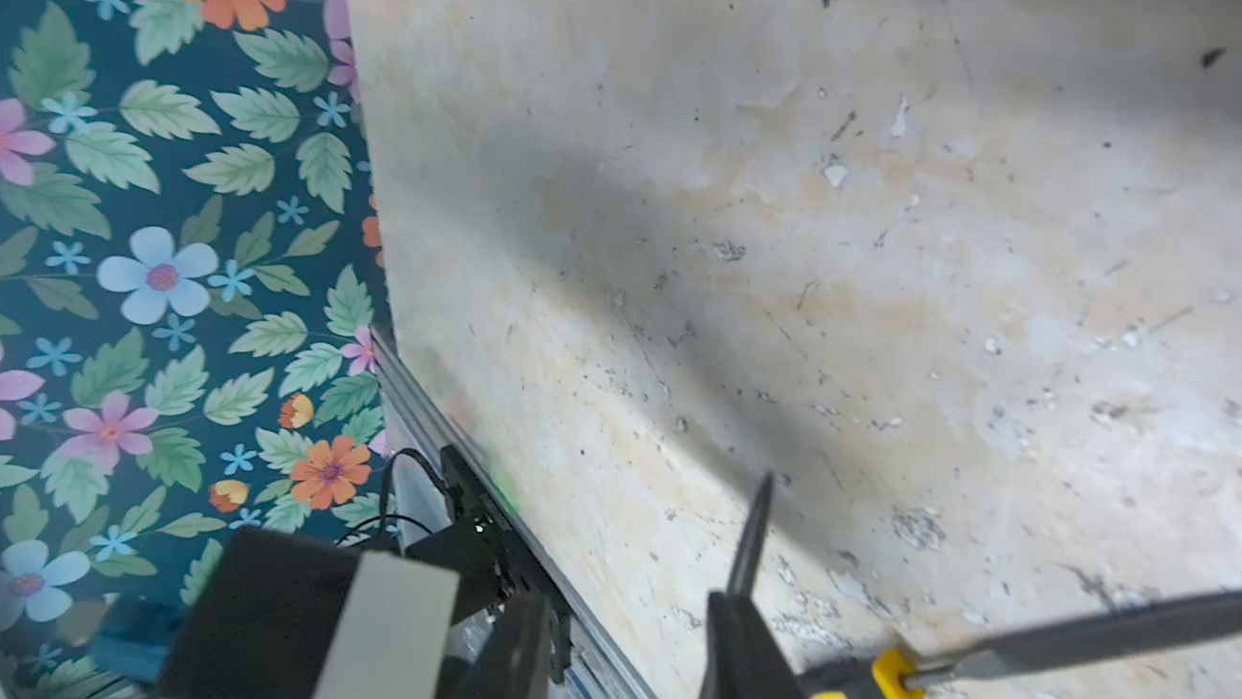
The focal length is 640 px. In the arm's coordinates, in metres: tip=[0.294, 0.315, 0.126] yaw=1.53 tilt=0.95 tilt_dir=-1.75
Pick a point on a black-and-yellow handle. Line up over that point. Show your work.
Black-and-yellow handle: at (856, 688)
Spot straight below the gripper: (996, 386)
Error right in the picture ≈ -0.018 m
Error up in the picture ≈ -0.111 m
Picture right, in the arm's axes = (cos(yaw), sin(yaw)) = (cos(1.53), sin(1.53)) = (0.041, 0.999)
Picture up, in the arm's axes = (-sin(yaw), cos(yaw)) = (-0.999, 0.041)
Move = error right · picture right + error up · picture up = -0.018 · (0.041, 0.999) + (-0.111) · (-0.999, 0.041) = (0.110, -0.023) m
Goal = tip + move = (0.294, 0.315) + (0.110, -0.023) = (0.404, 0.292) m
Length of the move = √(0.110² + (-0.023)²) = 0.112 m
Lined up before moving (within 0.02 m)? 0.112 ≥ 0.02, so no
